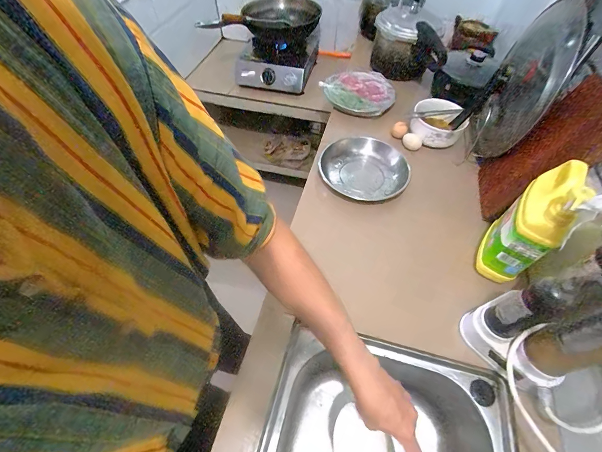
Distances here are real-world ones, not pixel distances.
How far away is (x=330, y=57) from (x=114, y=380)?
169.5 centimetres

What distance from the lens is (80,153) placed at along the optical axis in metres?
0.187

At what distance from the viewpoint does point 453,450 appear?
1.850 feet

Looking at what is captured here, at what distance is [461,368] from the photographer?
1.718 feet

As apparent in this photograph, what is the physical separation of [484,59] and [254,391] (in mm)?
1045

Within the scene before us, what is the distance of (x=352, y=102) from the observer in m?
0.887

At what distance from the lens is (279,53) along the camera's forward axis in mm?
1319

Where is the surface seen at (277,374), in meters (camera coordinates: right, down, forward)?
(-0.041, 0.259, 0.512)

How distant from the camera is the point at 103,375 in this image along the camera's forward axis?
212mm

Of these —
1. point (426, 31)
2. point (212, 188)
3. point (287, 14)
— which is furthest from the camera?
point (287, 14)

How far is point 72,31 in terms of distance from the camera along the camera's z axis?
17.6cm

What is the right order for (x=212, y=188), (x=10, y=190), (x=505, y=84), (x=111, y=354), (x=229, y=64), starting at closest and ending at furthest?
(x=10, y=190) → (x=111, y=354) → (x=212, y=188) → (x=505, y=84) → (x=229, y=64)

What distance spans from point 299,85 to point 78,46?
1167mm

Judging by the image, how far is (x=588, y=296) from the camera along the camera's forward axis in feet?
1.159

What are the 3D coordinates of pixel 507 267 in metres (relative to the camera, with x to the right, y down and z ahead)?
(0.380, 0.076, 0.541)

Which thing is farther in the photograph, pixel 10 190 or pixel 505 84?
pixel 505 84

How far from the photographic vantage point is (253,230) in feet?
1.048

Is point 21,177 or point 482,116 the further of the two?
point 482,116

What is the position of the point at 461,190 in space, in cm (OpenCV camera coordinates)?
(43.5, -9.5, 79.9)

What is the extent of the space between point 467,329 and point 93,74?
0.625 meters

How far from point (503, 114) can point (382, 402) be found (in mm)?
702
